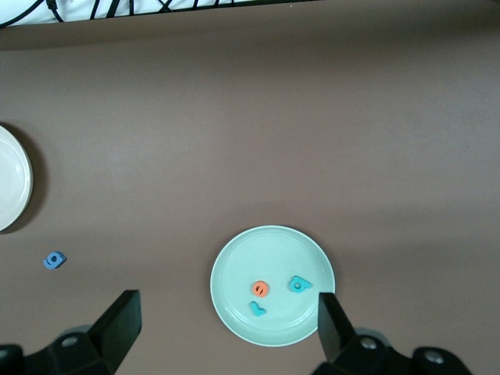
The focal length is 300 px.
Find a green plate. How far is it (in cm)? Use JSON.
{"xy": [238, 270], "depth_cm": 50.0}
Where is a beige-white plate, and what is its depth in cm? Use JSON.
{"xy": [8, 194], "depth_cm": 51.0}
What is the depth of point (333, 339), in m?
0.120
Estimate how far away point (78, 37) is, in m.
0.501
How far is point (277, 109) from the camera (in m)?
0.487
